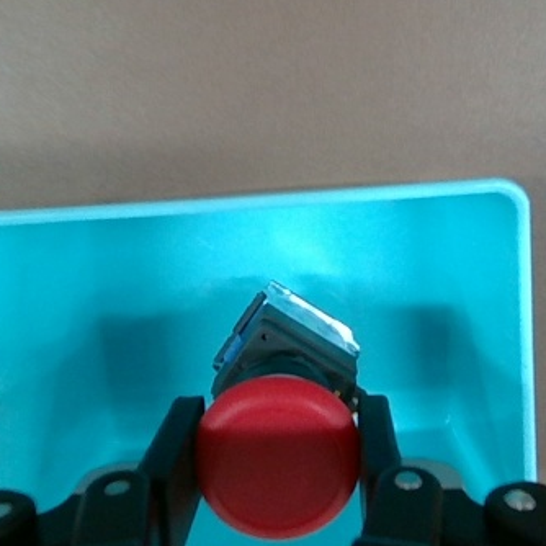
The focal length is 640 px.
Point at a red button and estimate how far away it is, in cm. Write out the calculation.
Pixel: (277, 440)
Edge pixels: (277, 376), (277, 538)
Span in the image = 538 - 376 = 162 px
Real span: about 3.6 cm
Depth = focal length * real span / span in the image = 640 * 3.6 / 162 = 14.2 cm
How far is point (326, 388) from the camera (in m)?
0.161
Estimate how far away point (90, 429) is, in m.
0.220
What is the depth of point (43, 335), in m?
0.190
